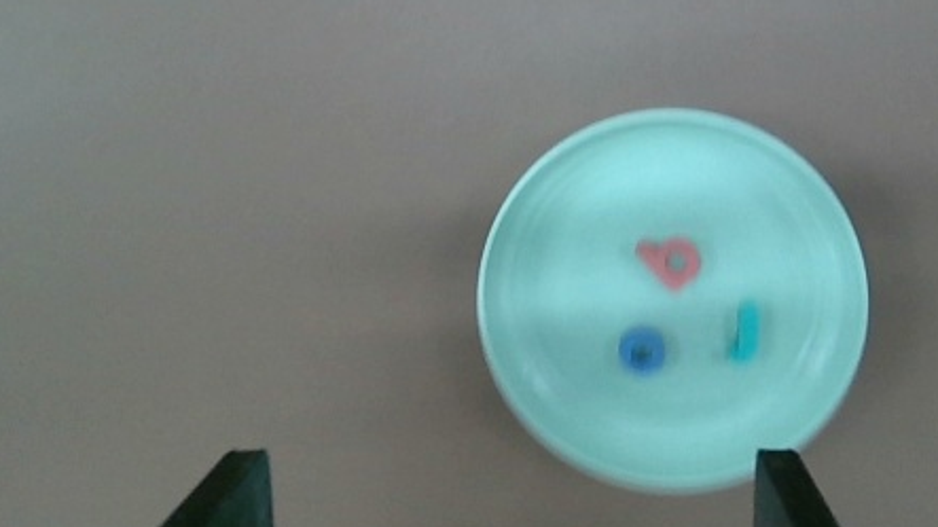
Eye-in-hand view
From this photo, how wide is the green plate at pixel column 672, row 291? I'd put it at 7.7 inches.
